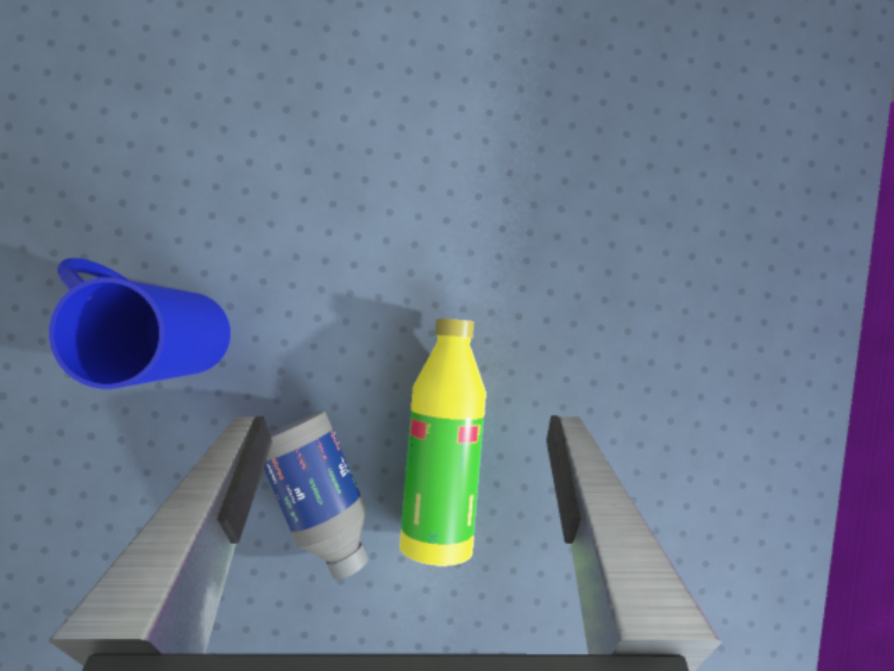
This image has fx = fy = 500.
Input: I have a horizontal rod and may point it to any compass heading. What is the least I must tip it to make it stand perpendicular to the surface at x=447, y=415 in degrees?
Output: 87 degrees
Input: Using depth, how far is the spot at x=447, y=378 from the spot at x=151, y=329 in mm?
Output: 247 millimetres
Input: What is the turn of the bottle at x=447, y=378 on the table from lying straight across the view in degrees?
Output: 85 degrees
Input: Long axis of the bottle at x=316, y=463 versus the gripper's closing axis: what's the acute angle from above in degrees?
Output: 67 degrees
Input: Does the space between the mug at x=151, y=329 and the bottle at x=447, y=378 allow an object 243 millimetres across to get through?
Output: no
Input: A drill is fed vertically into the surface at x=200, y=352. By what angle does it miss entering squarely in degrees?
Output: 90 degrees
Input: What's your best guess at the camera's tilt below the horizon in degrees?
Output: 87 degrees
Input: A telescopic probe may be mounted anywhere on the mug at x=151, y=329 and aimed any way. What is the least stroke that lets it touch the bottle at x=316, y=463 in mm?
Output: 71 millimetres
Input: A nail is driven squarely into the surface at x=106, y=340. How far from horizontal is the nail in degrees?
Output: 0 degrees
